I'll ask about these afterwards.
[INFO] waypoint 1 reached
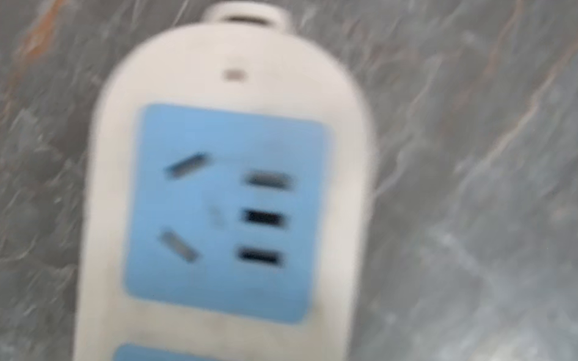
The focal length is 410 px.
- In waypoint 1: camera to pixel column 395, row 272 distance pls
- Roughly 0.106 m from the viewpoint.
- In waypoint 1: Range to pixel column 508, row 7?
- Estimated at 0.103 m.
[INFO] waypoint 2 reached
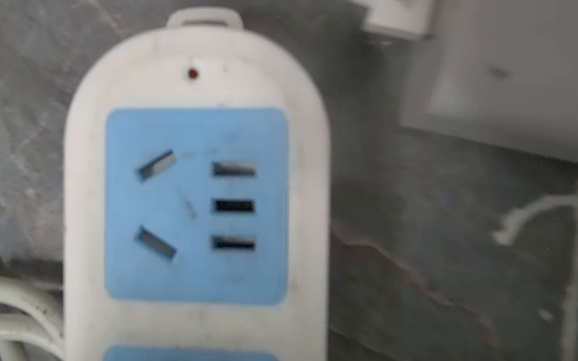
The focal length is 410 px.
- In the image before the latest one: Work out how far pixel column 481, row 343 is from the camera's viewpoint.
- About 0.109 m.
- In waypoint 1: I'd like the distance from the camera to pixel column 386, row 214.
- Roughly 0.105 m.
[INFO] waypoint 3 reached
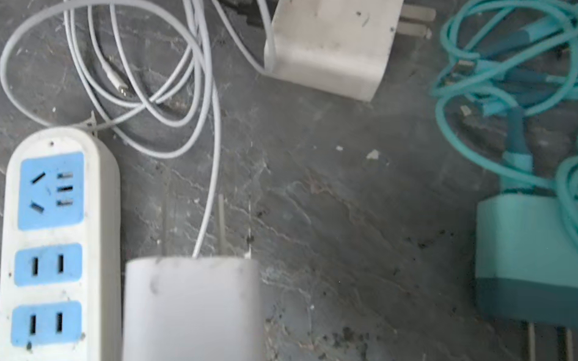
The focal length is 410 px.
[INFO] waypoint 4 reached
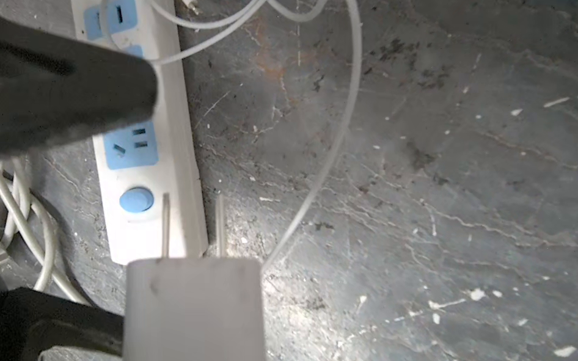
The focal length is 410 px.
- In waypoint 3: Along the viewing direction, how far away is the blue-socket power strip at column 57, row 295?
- 0.169 m.
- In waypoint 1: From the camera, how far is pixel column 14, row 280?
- 0.098 m or so.
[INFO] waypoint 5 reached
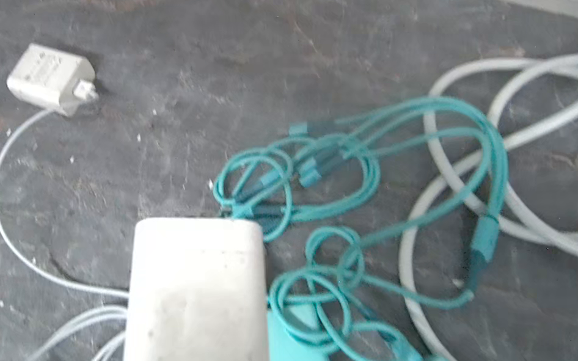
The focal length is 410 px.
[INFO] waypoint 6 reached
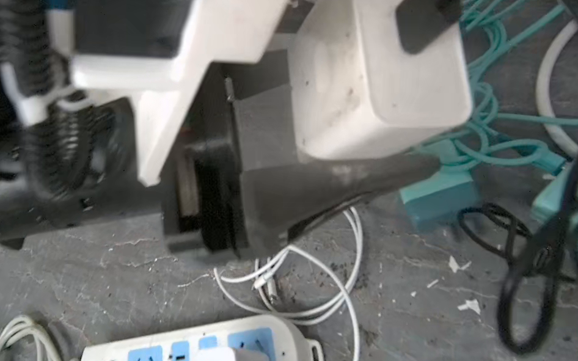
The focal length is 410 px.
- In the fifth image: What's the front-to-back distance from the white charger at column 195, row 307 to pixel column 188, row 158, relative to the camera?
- Roughly 0.216 m farther from the camera.
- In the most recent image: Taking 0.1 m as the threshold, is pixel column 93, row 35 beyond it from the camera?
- no
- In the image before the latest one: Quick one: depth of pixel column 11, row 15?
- It's about 0.369 m away.
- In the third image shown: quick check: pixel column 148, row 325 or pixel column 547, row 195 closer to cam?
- Pixel column 148, row 325, it seems.
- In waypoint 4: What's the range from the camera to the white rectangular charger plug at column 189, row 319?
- The white rectangular charger plug at column 189, row 319 sits about 0.076 m away.
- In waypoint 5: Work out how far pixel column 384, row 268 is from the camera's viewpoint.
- Looks like 0.270 m.
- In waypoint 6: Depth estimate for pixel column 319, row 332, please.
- Around 0.303 m.
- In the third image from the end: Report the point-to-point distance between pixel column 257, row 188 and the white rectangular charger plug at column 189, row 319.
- About 0.149 m, straight-line.
